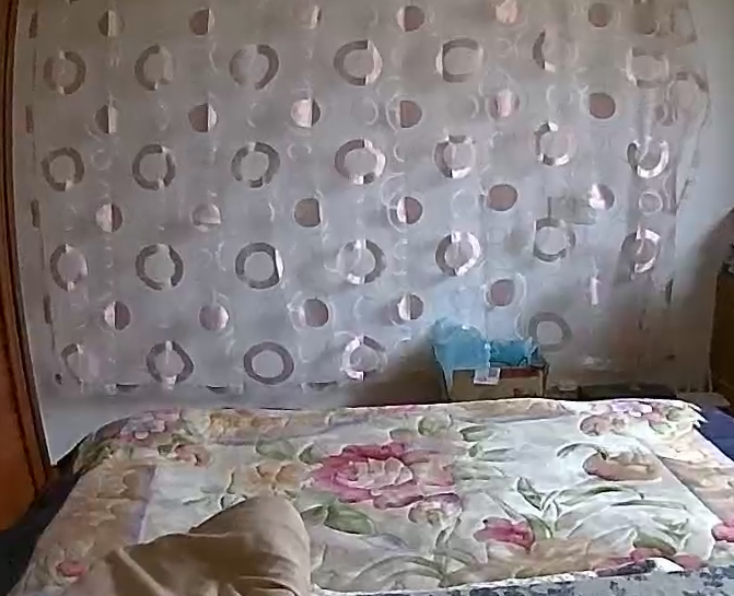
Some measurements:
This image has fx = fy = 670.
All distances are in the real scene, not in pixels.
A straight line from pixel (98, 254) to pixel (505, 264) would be 1.27 m long.
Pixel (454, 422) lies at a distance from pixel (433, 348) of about 0.71 m.
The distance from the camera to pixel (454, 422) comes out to 1.41 m.
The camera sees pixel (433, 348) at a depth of 2.12 m.
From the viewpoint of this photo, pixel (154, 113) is 1.96 m away.
